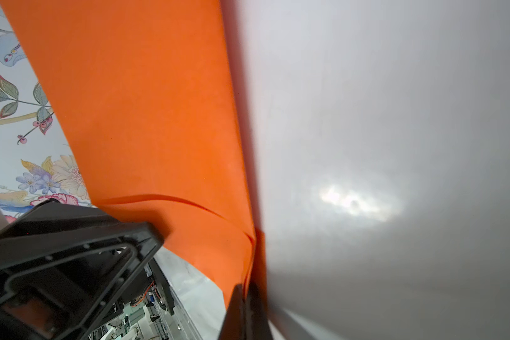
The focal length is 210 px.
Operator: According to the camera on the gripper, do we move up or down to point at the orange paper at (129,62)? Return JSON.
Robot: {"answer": "up"}
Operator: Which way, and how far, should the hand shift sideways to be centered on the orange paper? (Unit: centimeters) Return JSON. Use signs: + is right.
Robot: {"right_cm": -3.8}
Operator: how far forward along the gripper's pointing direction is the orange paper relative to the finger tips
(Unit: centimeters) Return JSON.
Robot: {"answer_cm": 1.9}
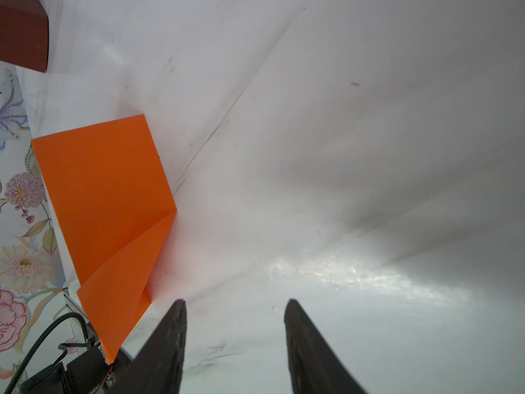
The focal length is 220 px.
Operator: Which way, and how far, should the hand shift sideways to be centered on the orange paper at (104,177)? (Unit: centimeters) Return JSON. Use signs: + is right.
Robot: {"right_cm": -11.2}
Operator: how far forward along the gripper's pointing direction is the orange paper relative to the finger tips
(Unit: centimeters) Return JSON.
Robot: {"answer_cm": 11.8}
